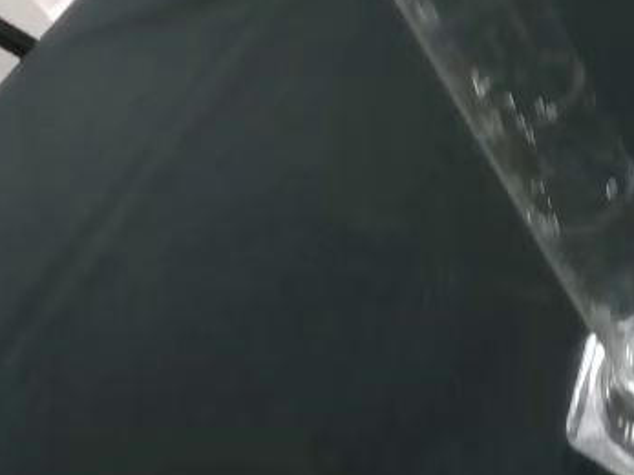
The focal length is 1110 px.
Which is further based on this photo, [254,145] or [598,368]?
[254,145]

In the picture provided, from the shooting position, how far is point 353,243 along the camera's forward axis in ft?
1.34

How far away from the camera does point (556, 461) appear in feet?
0.96

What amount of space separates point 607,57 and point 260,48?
22.2 centimetres

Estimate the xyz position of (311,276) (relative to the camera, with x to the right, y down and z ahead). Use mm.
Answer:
(-2, 14, 409)

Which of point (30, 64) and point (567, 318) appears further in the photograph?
point (30, 64)

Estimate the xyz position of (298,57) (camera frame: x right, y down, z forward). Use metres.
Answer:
(-0.009, -0.089, 0.548)

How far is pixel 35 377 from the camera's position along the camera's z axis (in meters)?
0.46

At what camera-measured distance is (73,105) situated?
66.8cm

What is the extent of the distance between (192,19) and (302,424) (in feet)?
1.22

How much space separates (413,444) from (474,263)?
0.227 feet

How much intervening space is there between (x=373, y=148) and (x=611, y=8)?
10.7cm

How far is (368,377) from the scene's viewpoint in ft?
1.16

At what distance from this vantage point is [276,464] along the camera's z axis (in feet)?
1.15

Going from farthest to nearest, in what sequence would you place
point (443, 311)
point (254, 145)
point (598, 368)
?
1. point (254, 145)
2. point (443, 311)
3. point (598, 368)

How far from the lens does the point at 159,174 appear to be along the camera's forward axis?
21.11 inches

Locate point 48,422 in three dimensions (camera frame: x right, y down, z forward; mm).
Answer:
(-103, 71, 433)

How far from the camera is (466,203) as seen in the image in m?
0.39

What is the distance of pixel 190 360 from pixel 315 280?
55mm

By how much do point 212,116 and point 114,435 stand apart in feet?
0.66

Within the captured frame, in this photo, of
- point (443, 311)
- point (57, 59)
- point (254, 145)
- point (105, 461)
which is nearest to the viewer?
point (443, 311)

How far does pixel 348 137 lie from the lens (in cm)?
46.6

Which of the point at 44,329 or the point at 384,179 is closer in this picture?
the point at 384,179
